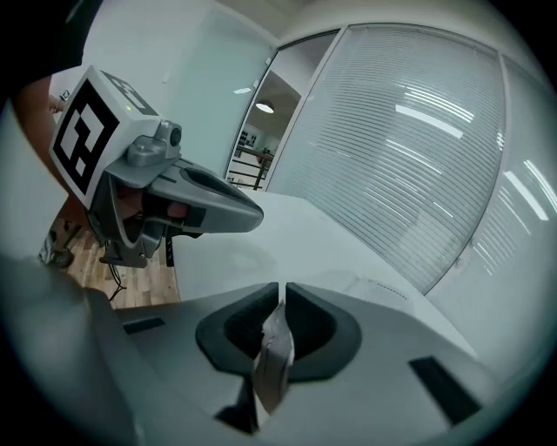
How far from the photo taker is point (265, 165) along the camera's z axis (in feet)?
8.663

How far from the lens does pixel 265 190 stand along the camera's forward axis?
3.318 ft

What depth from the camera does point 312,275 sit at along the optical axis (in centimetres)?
24.1

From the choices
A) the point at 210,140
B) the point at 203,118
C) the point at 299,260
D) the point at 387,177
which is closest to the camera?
the point at 299,260

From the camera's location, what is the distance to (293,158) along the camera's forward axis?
2.643 ft

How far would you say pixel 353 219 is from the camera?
0.562 metres

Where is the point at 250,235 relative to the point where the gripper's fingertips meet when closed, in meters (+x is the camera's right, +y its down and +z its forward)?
(-0.063, -0.018, 0.178)

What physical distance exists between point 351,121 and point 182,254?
84.6 cm

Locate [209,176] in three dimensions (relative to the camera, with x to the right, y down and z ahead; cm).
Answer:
(-8.4, -5.0, 13.6)

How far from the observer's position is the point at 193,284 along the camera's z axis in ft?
0.488

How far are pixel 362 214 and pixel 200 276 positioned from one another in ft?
2.016

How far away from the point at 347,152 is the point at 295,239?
21.02 inches

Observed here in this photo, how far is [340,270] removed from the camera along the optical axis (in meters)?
0.283

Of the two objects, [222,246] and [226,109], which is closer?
[222,246]

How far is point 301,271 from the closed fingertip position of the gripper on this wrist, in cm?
15.1

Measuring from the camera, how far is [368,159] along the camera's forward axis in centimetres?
50.3

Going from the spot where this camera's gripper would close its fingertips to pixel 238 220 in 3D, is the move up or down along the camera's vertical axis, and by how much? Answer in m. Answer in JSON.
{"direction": "up", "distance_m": 0.052}

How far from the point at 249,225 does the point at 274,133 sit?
12.707 feet

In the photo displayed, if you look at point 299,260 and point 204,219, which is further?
point 299,260

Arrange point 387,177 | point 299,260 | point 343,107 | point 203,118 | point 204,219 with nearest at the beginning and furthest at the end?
point 204,219
point 299,260
point 387,177
point 343,107
point 203,118

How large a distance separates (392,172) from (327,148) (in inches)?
13.95

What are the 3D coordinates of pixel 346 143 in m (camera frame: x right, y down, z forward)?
(0.328, -0.386, 0.568)

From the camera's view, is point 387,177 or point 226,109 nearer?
point 387,177

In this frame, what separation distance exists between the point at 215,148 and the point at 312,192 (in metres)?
1.526

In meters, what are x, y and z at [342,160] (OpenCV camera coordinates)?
(0.304, -0.296, 0.591)

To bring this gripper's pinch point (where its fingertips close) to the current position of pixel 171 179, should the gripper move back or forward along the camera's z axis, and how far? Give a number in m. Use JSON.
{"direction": "back", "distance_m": 0.019}

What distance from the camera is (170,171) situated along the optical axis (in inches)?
3.73
